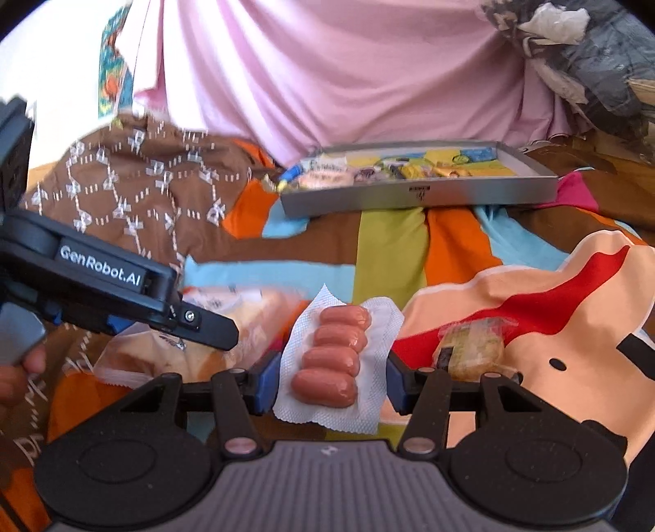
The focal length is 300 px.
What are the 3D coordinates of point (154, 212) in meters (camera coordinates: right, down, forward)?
(-0.220, -0.090, 0.329)

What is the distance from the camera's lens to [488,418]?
63 millimetres

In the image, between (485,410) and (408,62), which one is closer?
(485,410)

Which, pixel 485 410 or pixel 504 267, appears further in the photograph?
pixel 504 267

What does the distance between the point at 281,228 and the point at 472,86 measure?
1.528 feet

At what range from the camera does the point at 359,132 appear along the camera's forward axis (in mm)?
514

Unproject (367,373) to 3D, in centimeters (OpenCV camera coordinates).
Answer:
(1.6, 4.0, 13.1)

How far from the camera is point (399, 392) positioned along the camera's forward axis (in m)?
0.10

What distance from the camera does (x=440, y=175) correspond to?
0.33m

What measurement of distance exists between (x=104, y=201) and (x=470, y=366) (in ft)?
1.59

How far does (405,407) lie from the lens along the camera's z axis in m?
0.09

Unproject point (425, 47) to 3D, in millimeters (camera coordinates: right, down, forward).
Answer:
(186, -466, 442)

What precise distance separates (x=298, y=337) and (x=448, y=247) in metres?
0.21

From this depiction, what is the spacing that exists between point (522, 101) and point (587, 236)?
1.435ft

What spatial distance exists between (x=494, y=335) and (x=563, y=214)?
205mm

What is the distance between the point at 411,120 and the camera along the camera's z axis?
0.49m

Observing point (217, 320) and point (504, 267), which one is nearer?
point (217, 320)

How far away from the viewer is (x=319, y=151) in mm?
531

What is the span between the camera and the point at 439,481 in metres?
0.04

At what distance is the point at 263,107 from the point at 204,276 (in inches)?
15.82

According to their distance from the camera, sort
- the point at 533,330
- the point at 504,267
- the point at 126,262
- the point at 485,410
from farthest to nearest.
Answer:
the point at 504,267, the point at 533,330, the point at 126,262, the point at 485,410

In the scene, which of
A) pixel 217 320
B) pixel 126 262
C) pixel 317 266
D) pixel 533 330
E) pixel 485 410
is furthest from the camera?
pixel 317 266

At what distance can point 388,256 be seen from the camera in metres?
0.30
